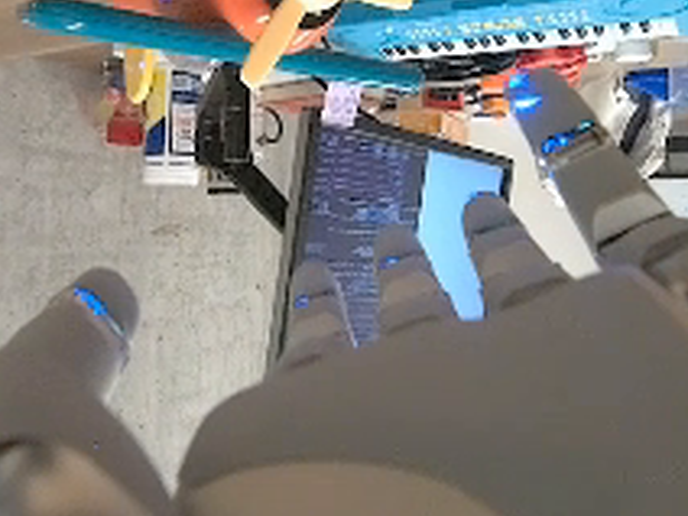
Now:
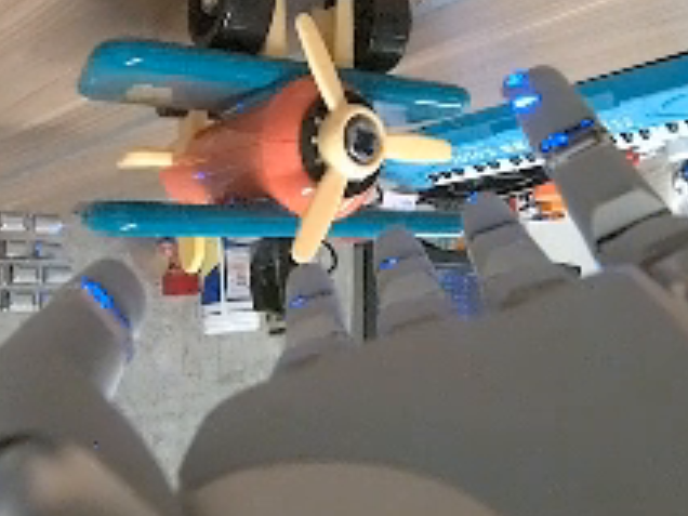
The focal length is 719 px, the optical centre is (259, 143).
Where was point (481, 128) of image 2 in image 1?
[445, 3]
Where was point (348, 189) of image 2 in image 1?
[305, 21]
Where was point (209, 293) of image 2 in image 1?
[152, 145]
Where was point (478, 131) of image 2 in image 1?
[441, 6]
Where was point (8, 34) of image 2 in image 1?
out of view
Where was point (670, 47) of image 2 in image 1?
out of view
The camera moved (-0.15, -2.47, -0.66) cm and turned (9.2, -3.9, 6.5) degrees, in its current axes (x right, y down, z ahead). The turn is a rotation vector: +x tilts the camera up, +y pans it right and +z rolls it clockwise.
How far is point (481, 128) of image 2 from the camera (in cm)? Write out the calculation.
Same point in image 1: (445, 3)
Lens distortion: small, but non-square pixels can throw off triangulation
Estimated depth ≈ 82.6 cm
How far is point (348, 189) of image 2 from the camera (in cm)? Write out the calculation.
Same point in image 1: (305, 21)
Lens distortion: small, but non-square pixels can throw off triangulation
Estimated depth ≈ 38.5 cm
